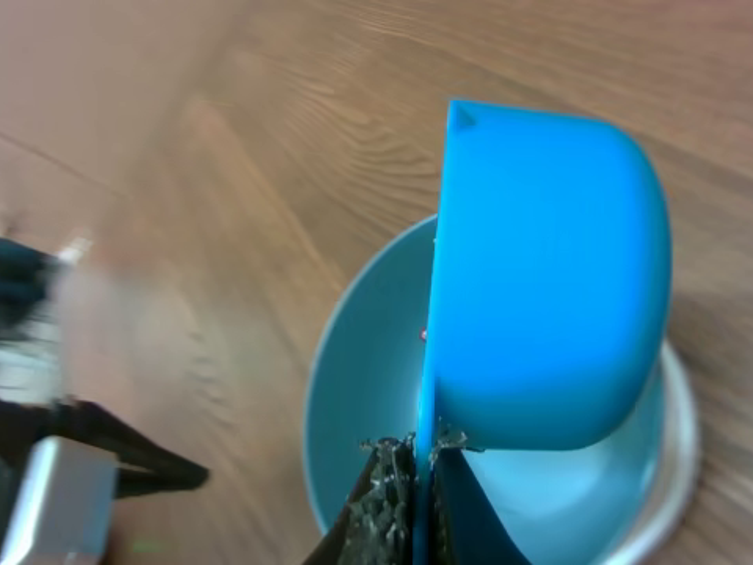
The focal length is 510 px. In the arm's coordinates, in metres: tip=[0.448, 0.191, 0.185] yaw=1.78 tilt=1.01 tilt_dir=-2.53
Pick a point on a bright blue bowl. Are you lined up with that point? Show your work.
Bright blue bowl: pixel (568, 495)
Going straight down, the gripper lands at: (620, 503)
Error right in the picture ≈ -0.026 m
Error up in the picture ≈ 0.006 m
Picture right, in the arm's axes = (cos(yaw), sin(yaw)) = (cos(1.78), sin(1.78)) = (-0.208, 0.978)
Picture up, in the arm's axes = (-sin(yaw), cos(yaw)) = (-0.978, -0.208)
Move = error right · picture right + error up · picture up = -0.026 · (-0.208, 0.978) + 0.006 · (-0.978, -0.208) = (0.000, -0.027) m
Target = tip + move = (0.448, 0.191) + (0.000, -0.027) = (0.448, 0.164) m
Length of the move = √(0.000² + (-0.027)²) = 0.027 m
Lined up (within 0.02 m)? 0.027 ≥ 0.02, so no
